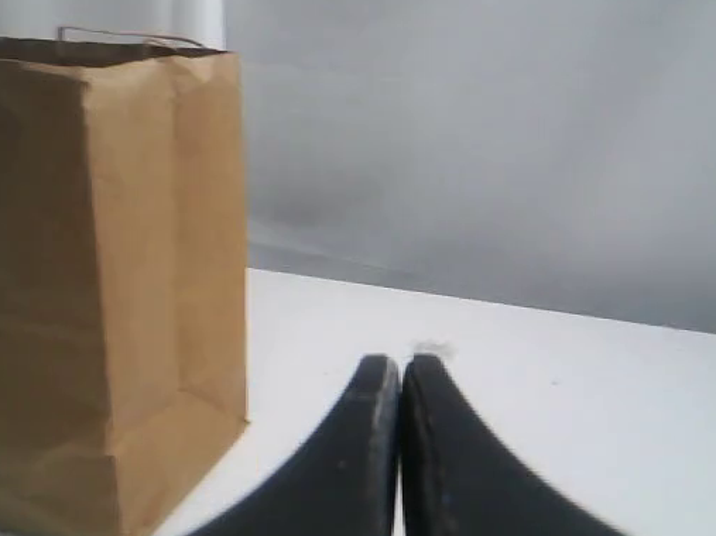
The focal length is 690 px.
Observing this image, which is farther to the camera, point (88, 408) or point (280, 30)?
point (280, 30)

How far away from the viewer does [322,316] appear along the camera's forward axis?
2.293ft

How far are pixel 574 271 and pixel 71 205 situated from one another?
1.959 ft

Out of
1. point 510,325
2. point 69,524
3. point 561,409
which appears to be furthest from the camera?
point 510,325

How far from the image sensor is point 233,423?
0.500 meters

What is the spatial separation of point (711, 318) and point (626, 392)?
0.801 ft

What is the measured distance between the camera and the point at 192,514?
0.439 metres

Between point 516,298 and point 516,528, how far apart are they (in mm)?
787

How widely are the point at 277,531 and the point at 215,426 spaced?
42.7cm

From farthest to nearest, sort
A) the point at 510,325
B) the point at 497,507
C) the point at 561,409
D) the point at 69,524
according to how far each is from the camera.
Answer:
the point at 510,325 > the point at 561,409 > the point at 69,524 > the point at 497,507

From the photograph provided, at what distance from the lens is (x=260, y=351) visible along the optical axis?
0.631 meters

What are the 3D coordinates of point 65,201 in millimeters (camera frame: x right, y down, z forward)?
(-135, -31, 331)

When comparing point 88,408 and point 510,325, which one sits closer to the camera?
point 88,408

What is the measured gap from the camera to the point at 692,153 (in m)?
0.698

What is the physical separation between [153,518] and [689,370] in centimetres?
45.1

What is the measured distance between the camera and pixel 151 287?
1.251ft

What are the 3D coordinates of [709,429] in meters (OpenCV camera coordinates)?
(0.264, 0.121, 0.520)

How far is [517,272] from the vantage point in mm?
822

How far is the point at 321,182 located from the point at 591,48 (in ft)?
1.218

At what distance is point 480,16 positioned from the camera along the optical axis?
0.741 meters

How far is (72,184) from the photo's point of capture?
0.326 meters

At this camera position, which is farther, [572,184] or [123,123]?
[572,184]

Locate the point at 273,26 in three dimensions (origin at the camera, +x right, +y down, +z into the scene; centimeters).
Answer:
(-10.3, -29.6, 85.1)
